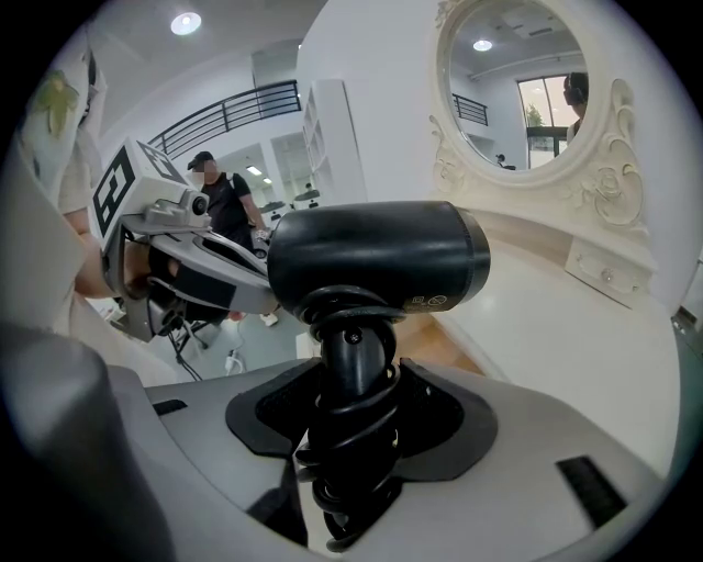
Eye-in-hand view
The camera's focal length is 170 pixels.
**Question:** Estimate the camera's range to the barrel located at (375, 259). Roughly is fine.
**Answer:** 87 mm.

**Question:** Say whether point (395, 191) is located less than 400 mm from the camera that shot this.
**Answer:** Nope.

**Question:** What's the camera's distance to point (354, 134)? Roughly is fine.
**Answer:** 1115 mm.

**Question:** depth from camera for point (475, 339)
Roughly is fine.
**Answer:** 163 mm.

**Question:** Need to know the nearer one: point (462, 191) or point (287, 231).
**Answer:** Point (287, 231).

